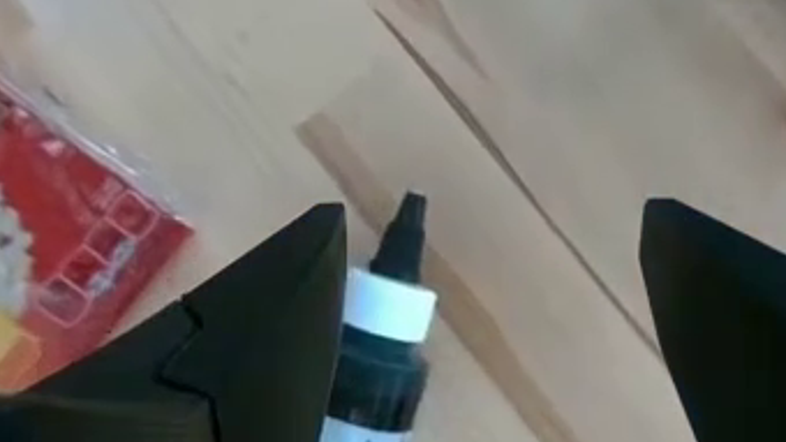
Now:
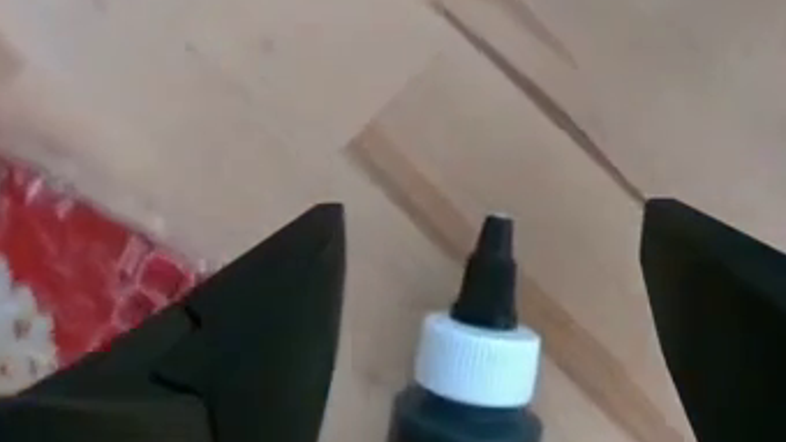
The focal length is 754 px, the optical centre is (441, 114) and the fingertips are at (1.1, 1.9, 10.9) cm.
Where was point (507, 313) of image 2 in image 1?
[412, 270]
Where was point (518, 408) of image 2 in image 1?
[416, 343]
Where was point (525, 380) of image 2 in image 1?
[423, 323]
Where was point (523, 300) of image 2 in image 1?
[426, 260]
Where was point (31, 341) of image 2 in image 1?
[11, 253]
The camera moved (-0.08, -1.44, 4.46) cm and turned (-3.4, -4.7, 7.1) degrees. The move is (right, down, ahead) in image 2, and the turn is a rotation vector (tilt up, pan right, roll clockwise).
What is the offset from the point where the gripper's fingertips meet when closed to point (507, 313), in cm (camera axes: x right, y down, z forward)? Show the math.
In image 1: (412, 270)
Lens distortion: small
Without the rotation = (412, 270) rotated by (3.4, 4.7, -7.1) degrees = (490, 223)
Disparity in y = 223 - 313 = -90 px
Pixels from centre = 223 - 114 = 109 px
Depth = (focal length * move down - pixels from centre * move ahead) / disparity = (754 * (-1.44) - 109 * 4.46) / (-90) = (-1085.76 - 486.14) / (-90) = -1571.9 / (-90) = 17.5 cm
Right of the camera = (x - centre x) * depth / focal length = (507 - 441) * 17.5 / 754 = 1.5 cm
Down from the camera = (y - centre y) * depth / focal length = (313 - 114) * 17.5 / 754 = 4.6 cm
From the fingertips = (right, down, depth) - fingertips = (1.5, 4.6, 17.5) - (1.1, 1.9, 10.9) = (0.4, 2.7, 6.6) cm
Would the fingertips close on that exact spot? no
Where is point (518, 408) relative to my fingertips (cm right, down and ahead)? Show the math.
In image 1: (416, 343)
Lens distortion: small
Without the rotation = (416, 343) rotated by (3.4, 4.7, -7.1) degrees = (503, 293)
Disparity in y = 293 - 408 = -115 px
Pixels from centre = 293 - 114 = 179 px
Depth = (focal length * move down - pixels from centre * move ahead) / disparity = (754 * (-1.44) - 179 * 4.46) / (-115) = (-1085.76 - 798.34) / (-115) = -1884.1 / (-115) = 16.4 cm
Right of the camera = (x - centre x) * depth / focal length = (518 - 441) * 16.4 / 754 = 1.7 cm
Down from the camera = (y - centre y) * depth / focal length = (408 - 114) * 16.4 / 754 = 6.4 cm
From the fingertips = (right, down, depth) - fingertips = (1.7, 6.4, 16.4) - (1.1, 1.9, 10.9) = (0.6, 4.5, 5.5) cm
Would the fingertips close on that exact spot? no
